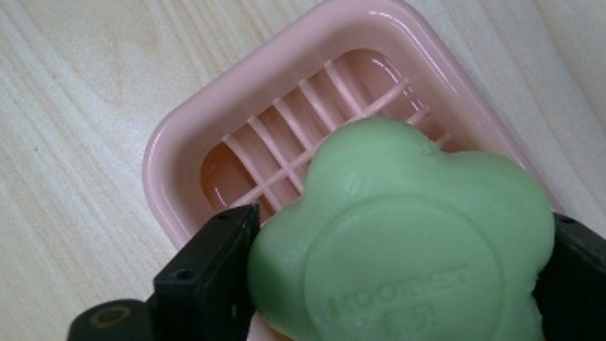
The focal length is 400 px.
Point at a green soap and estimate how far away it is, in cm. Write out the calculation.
Position in the image: (396, 262)
Endpoints: (263, 229), (541, 326)
Apparent size = sqrt((541 - 263)^2 + (326 - 229)^2) = 294 px
Physical size ≈ 5.0 cm
Depth = focal length * physical size / apparent size = 400 * 5.0 / 294 = 6.8 cm
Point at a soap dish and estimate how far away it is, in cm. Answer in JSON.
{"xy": [360, 63], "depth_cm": 11.5}
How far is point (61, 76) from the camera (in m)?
0.137
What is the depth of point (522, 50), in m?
0.127
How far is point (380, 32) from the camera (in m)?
0.100
